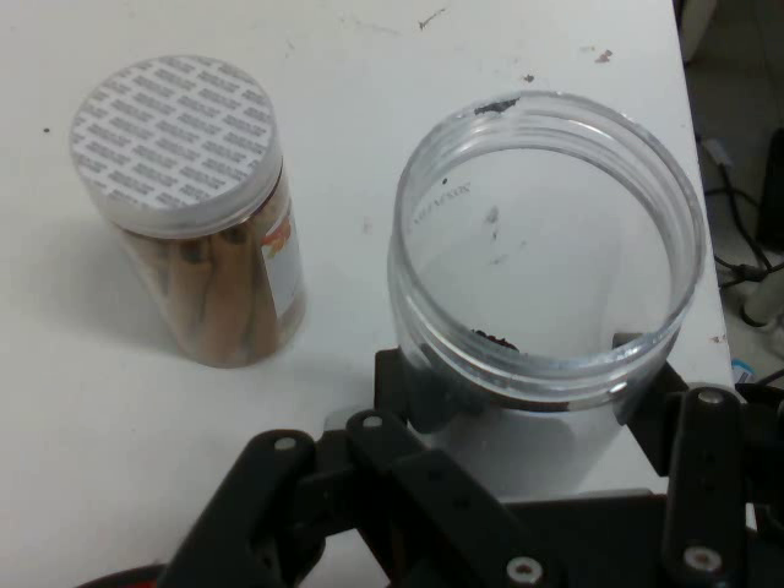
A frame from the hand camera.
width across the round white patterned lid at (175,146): 6.1 cm
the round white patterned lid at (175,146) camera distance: 22.8 cm
